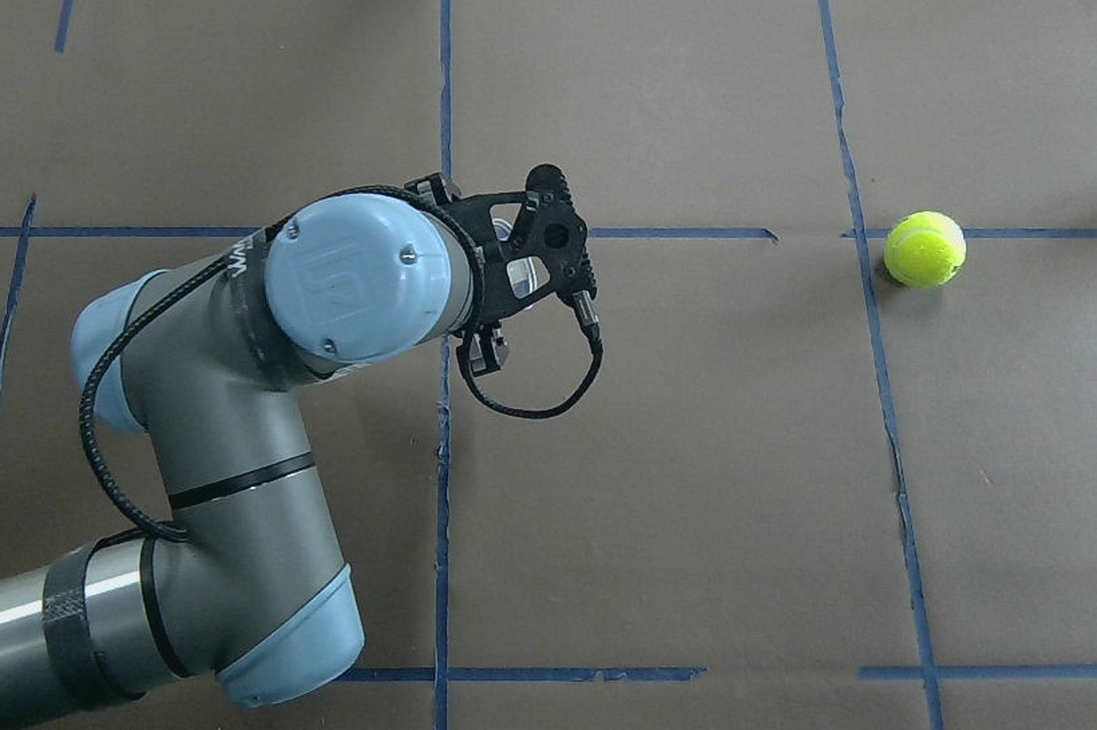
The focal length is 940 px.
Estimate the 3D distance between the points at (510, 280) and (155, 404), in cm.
21.2
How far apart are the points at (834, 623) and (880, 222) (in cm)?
38.1
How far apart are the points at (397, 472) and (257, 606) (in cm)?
37.2
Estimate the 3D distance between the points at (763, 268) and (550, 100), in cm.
27.1
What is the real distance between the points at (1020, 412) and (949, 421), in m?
0.066
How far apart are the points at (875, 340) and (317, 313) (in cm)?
62.5
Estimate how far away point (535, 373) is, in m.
0.851
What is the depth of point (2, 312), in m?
0.861
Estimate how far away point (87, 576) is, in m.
0.454
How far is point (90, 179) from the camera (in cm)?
91.1
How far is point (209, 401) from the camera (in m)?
0.453
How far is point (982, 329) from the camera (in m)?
0.862
